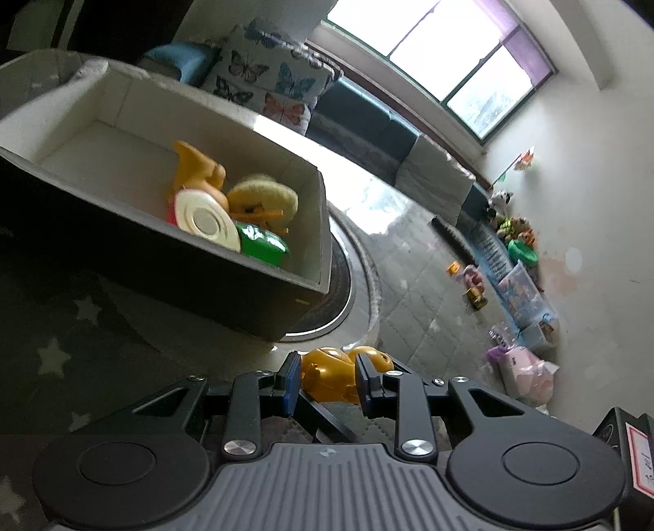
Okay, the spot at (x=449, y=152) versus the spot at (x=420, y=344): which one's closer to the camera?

The spot at (x=420, y=344).

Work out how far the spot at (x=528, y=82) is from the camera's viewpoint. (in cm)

201.5 cm.

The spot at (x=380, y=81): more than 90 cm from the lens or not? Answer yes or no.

Yes.

